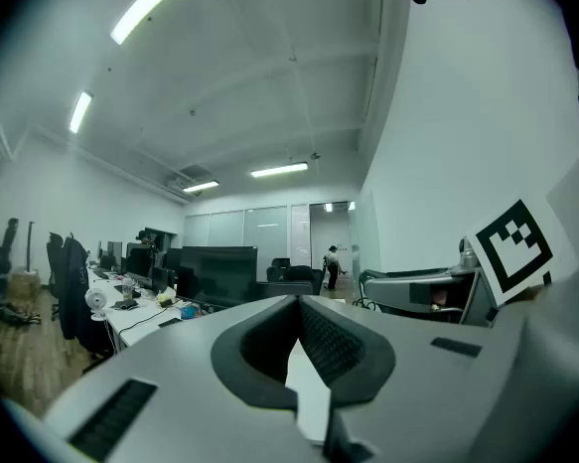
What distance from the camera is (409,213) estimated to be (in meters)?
1.338

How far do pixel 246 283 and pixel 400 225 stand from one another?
1.798 meters

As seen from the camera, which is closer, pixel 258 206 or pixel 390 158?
pixel 390 158

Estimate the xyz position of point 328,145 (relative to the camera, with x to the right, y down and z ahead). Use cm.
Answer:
(104.2, -234.9, 364.4)

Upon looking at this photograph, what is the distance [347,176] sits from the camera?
3.761 metres

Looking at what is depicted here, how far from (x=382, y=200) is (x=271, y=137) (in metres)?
2.728

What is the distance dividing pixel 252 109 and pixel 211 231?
12.197ft

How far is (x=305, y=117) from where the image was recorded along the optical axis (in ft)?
8.955

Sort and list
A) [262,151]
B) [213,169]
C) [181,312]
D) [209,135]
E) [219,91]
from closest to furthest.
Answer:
[181,312]
[219,91]
[209,135]
[262,151]
[213,169]

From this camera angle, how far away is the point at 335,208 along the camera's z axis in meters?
3.954

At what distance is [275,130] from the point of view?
3081 millimetres

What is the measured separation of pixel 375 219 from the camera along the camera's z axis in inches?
95.51

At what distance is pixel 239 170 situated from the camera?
4637 mm

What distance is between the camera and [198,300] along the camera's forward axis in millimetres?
978

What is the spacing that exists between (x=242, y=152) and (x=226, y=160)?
0.679m

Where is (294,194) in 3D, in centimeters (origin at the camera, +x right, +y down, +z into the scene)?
(13.3, -103.1, 405.6)

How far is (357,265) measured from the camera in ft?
11.459

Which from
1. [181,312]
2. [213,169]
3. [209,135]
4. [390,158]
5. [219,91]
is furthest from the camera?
[213,169]

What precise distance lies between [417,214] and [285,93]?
2.901m

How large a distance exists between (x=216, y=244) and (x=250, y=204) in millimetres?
1696

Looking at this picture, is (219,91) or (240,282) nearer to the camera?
(240,282)

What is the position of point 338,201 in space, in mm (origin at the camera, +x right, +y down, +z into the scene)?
(1267, -789, 3734)

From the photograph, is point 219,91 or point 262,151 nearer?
point 219,91
